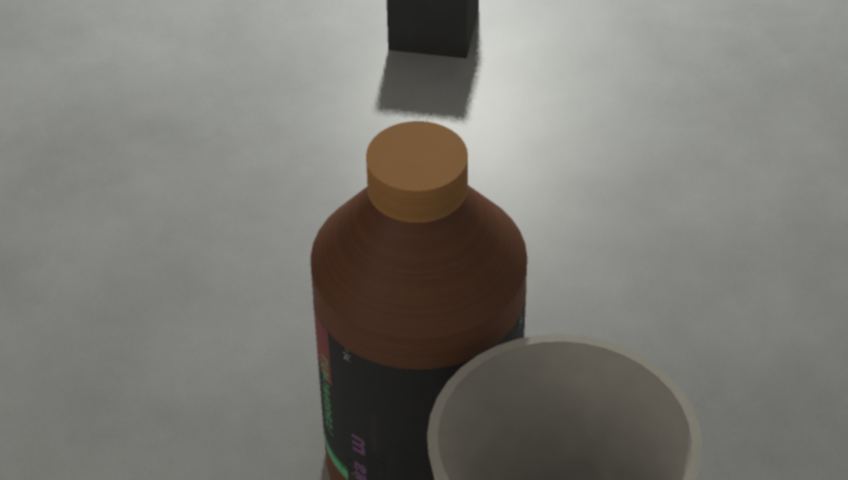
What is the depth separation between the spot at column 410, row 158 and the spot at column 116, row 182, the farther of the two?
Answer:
199 mm
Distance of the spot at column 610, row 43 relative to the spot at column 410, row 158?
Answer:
276 mm
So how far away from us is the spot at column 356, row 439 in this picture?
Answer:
591 mm
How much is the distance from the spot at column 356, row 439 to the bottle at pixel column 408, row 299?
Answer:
69 mm
